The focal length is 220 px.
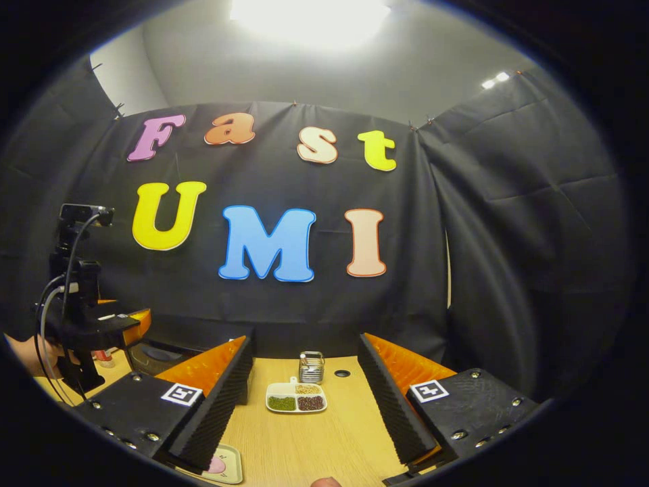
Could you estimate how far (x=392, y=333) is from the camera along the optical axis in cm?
74.1

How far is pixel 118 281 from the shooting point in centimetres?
53.7

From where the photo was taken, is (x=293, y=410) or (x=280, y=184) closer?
(x=293, y=410)

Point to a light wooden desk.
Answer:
(327, 433)

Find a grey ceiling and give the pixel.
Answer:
(246,67)

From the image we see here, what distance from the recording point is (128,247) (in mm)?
568

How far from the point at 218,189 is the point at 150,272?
0.433m

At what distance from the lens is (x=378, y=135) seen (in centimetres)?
91.5

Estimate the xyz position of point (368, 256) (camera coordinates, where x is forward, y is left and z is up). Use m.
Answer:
(0.761, -0.159, -0.050)

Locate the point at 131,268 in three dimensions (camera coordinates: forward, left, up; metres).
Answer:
(0.562, 0.713, -0.100)

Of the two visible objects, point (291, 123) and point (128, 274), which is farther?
point (291, 123)

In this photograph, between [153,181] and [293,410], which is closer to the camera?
[293,410]

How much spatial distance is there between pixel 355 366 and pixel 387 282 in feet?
1.192

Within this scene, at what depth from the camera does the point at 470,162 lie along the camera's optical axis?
2.265 ft

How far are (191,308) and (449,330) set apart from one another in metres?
0.986

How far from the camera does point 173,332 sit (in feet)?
1.338

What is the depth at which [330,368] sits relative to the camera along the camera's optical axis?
2.007 ft

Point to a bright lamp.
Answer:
(310, 13)

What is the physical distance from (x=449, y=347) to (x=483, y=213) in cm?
61.4

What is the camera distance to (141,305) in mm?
551
